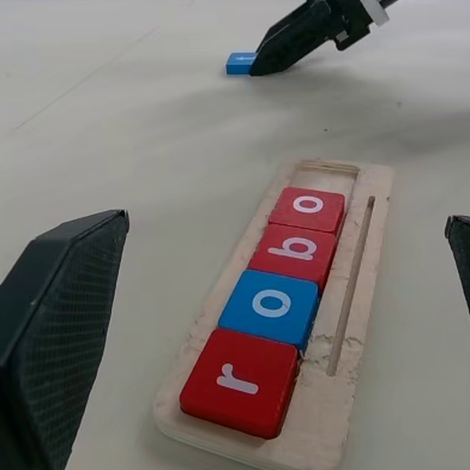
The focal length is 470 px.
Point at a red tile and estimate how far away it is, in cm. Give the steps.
Location: (237, 389)
Opposite edges: (195, 367), (290, 396)
Span in the image = √((290 − 195)² + (396 − 367)²) = 99 px
Real span ≈ 3.2 cm
Distance from the camera = focal length × real span / span in the image = 470 × 3.2 / 99 = 15.2 cm
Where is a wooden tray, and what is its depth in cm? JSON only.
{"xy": [307, 452], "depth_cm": 13.5}
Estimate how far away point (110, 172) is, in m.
0.284
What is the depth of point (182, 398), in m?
0.145
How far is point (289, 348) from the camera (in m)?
0.156
